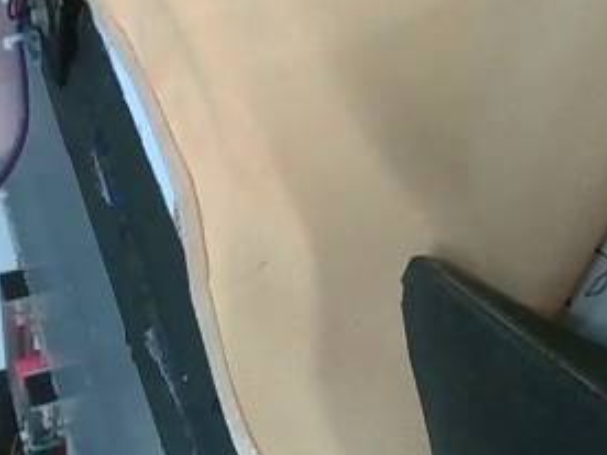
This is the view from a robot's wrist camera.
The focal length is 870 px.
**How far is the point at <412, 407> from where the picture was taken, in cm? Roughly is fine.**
17

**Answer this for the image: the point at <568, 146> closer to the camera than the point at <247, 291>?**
yes

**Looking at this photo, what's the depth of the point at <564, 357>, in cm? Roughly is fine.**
10

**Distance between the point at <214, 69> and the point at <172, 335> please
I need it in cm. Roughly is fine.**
14

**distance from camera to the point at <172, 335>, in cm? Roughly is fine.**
34

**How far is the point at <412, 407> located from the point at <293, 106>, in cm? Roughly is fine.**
7

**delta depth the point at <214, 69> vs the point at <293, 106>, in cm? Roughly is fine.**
4

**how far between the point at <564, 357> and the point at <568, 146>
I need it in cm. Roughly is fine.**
3

